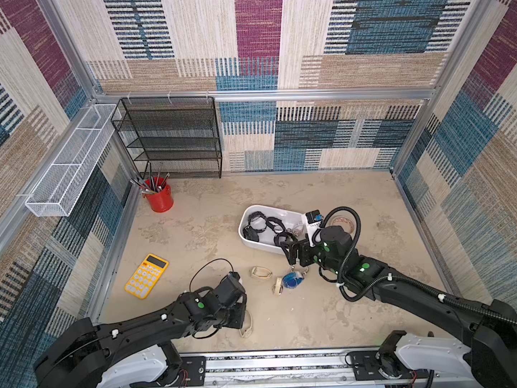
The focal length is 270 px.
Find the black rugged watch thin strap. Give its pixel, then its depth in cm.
(257, 220), 106.8 cm
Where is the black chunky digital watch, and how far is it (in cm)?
(249, 233), 96.2 cm
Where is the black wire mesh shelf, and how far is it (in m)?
(174, 136), 1.121 m
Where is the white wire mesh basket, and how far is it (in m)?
(72, 167), 0.780 m
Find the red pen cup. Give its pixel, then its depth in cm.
(162, 201), 110.3 cm
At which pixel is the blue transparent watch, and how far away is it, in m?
(291, 280), 0.854 m
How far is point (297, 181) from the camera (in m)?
1.215
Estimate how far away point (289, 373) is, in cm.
75.4
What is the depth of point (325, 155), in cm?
121.3
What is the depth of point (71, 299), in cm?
83.2
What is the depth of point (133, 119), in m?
1.027
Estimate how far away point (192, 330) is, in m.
0.582
